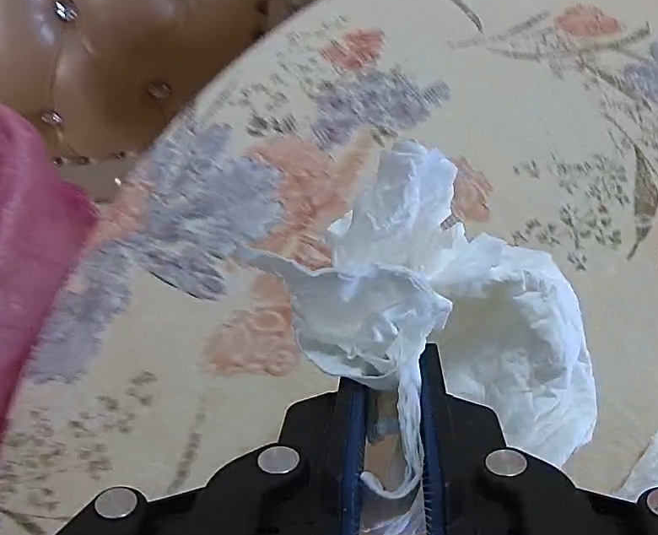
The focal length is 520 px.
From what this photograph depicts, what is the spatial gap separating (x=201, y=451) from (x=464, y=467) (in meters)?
0.12

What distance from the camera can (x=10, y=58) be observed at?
411 millimetres

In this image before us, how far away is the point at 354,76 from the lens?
0.29 m

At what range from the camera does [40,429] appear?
7.32 inches

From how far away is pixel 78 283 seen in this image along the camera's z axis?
0.745 ft

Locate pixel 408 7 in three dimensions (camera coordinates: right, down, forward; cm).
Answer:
(5.4, -18.6, 33.7)

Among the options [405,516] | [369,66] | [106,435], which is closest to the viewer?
[405,516]

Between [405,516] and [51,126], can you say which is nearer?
[405,516]

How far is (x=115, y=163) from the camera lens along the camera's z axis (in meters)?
0.53

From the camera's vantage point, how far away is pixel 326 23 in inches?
13.15

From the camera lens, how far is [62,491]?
0.17m

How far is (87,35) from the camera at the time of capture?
416 millimetres

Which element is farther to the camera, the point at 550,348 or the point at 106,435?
the point at 106,435

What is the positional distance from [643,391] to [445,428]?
12.5 cm

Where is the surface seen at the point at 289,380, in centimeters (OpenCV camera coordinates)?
(-1.5, 4.2, 18.9)

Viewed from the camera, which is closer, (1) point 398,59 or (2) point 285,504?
(2) point 285,504

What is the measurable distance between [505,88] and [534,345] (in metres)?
0.21

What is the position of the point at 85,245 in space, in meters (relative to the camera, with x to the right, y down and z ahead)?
(-0.127, -0.009, 0.250)

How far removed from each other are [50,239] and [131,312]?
0.06 metres

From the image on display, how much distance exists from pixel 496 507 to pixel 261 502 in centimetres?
3.5

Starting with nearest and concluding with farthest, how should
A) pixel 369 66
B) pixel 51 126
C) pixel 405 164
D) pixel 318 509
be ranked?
pixel 318 509 → pixel 405 164 → pixel 369 66 → pixel 51 126

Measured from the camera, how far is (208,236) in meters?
0.23

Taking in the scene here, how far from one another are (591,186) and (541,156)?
30 millimetres
